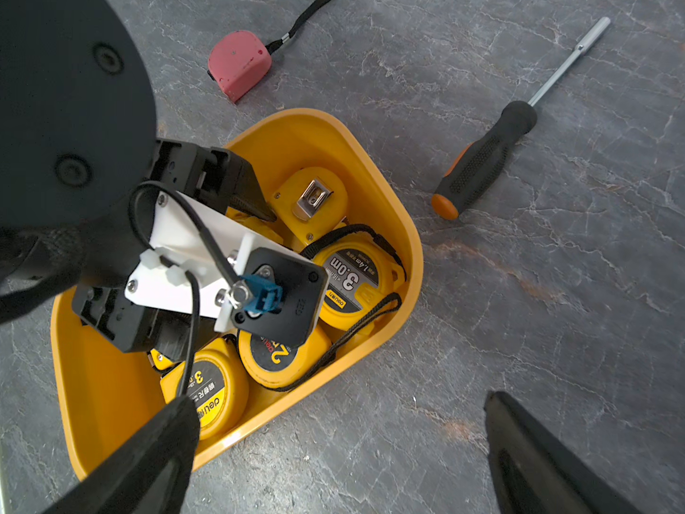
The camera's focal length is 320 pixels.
**distance left right from fingers to the screwdriver seen at (475, 170)? Give it in inches.**
right by 3.6 inches

**on the wrist cam picture how far up or down is the screwdriver seen at (475, 170) from where the fingers aim
Give it in inches.**
up by 1.2 inches

**Looking at this frame, how far are the fingertips from the tape measure seen at (276, 364)? Give it in inches.**
5.0 inches

**If the gripper moves 10 inches in the direction it points, is it still short of the screwdriver seen at (475, 170), or not? Yes or no?**
no

